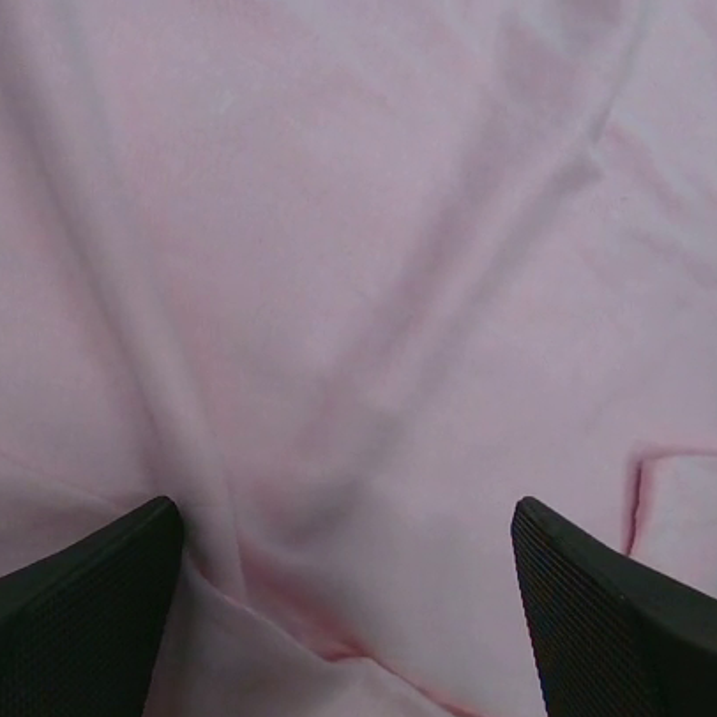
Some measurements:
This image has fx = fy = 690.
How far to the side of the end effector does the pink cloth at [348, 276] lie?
Right by 1 millimetre.

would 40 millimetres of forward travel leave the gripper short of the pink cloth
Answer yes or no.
Yes.

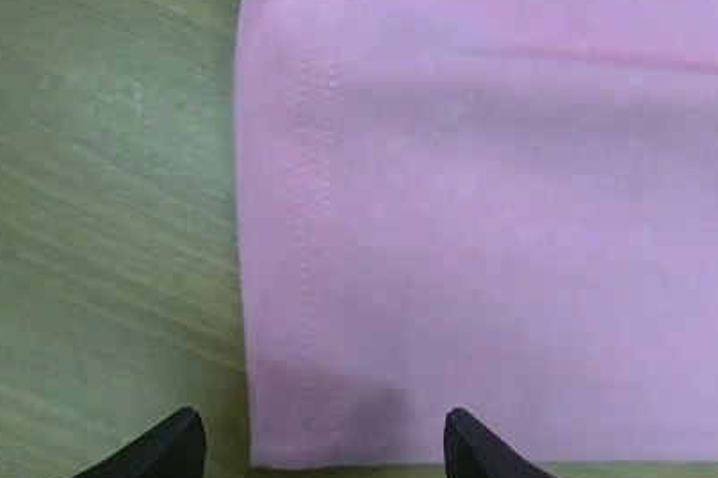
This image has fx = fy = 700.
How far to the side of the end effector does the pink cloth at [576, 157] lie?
Right by 60 millimetres.

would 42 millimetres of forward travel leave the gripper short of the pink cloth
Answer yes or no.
Yes.

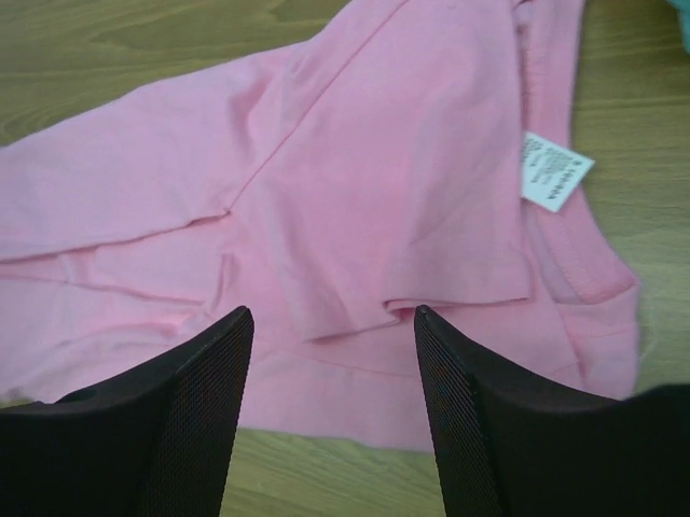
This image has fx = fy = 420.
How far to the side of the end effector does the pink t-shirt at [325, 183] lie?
Left by 7 millimetres.

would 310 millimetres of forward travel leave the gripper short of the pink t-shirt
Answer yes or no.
No.

